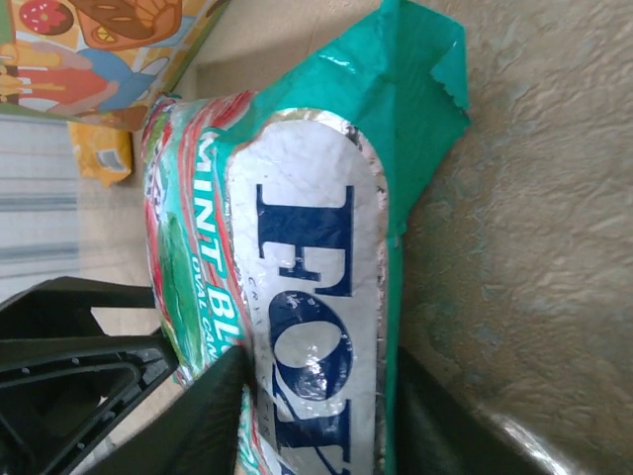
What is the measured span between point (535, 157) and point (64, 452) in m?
0.170

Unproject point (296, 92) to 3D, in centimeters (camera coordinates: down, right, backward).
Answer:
(-2.3, -0.3, -6.4)

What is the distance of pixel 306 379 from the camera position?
0.071 m

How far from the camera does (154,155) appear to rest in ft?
0.386

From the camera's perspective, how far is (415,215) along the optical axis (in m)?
0.090

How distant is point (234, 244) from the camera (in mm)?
77

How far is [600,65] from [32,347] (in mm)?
176

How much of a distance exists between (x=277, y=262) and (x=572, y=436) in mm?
60

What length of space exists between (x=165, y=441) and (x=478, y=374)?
6.1cm

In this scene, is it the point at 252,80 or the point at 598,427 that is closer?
the point at 598,427

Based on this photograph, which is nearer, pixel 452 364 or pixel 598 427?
pixel 598 427

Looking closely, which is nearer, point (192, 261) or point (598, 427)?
point (598, 427)

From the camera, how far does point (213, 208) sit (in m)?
0.082

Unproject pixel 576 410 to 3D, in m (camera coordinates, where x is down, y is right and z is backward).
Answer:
(0.030, 0.045, -0.067)

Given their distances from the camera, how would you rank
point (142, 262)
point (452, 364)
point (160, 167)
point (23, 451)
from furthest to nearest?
point (142, 262) > point (23, 451) > point (160, 167) > point (452, 364)

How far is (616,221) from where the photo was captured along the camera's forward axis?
60 millimetres

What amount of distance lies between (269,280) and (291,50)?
83mm

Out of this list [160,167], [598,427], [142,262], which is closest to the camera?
[598,427]

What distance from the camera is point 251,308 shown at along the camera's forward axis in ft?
0.252

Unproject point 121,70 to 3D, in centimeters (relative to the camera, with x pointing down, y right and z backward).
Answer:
(-6.2, -7.3, -14.6)

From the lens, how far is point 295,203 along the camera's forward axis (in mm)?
65

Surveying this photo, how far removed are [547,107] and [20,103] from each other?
174mm

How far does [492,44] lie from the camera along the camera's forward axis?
7.3 centimetres
